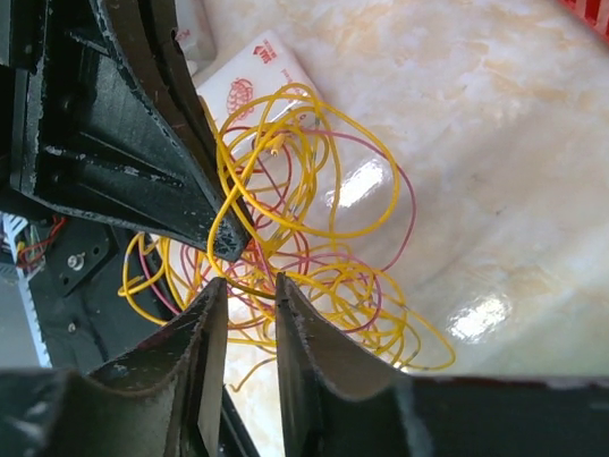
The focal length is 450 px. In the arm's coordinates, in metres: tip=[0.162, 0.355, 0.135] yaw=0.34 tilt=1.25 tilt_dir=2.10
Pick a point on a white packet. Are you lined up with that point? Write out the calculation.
White packet: at (259, 73)
Going straight down, the gripper lands at: (358, 322)
Offset right in the picture ≈ -0.046 m
Offset up in the picture ≈ 0.162 m
Picture right, in the arm's axes = (cos(yaw), sin(yaw)) = (cos(0.34), sin(0.34)) = (0.943, 0.333)
Picture up, in the arm's axes = (-sin(yaw), cos(yaw)) = (-0.333, 0.943)
Move = offset right × picture right + offset up × picture up = -0.046 × (0.943, 0.333) + 0.162 × (-0.333, 0.943) = (-0.097, 0.137) m
New position = tip + move = (0.162, 0.355) + (-0.097, 0.137) = (0.065, 0.492) m
Length of the move = √((-0.097)² + 0.137²) = 0.168 m
Lined up (within 0.02 m)? 0.168 ≥ 0.02, so no
